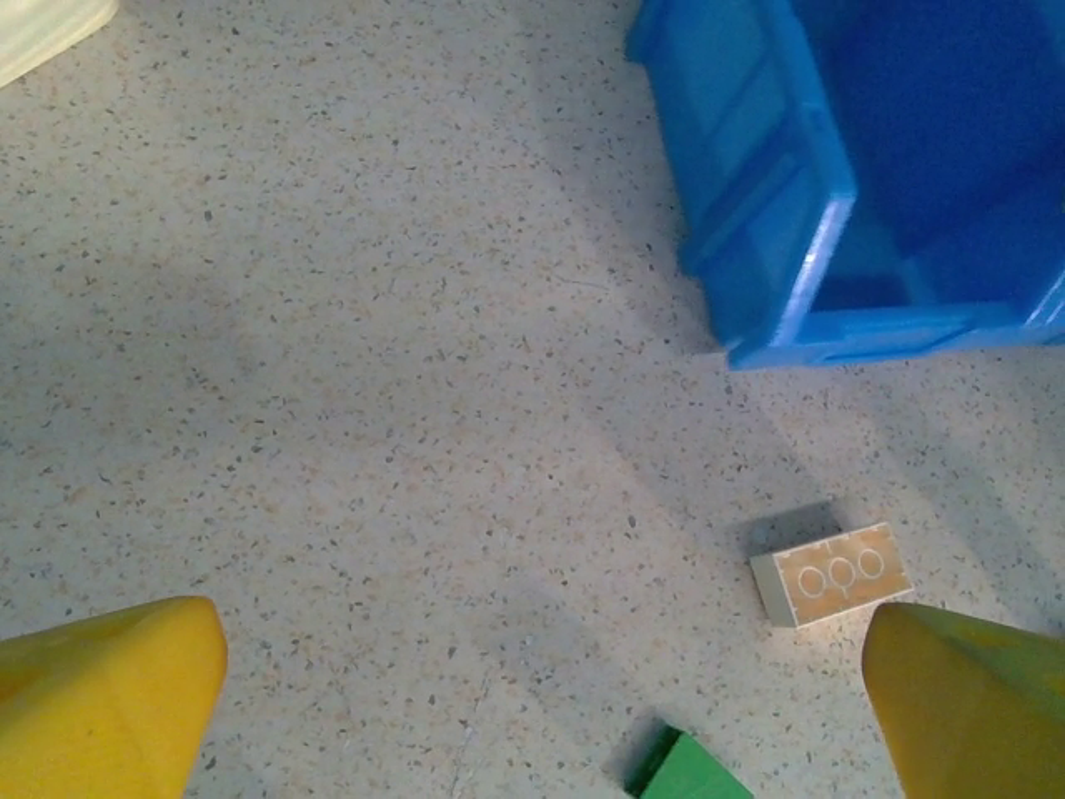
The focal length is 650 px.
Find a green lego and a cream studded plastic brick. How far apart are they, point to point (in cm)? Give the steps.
Green lego: pixel (678, 769), depth ≈ 24.8 cm
Cream studded plastic brick: pixel (826, 578), depth ≈ 28.0 cm
Offset across the image ≈ 9.7 cm
Depth offset = 28.0 - 24.8 = 3.2 cm
Total distance = √(offset across the image² + depth offset²) = √(9.7² + 3.2²) = 10.2 cm
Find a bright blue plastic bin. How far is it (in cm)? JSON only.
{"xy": [867, 148], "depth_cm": 37.9}
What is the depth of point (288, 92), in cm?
31.5
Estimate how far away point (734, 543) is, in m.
0.30
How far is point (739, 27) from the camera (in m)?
0.27
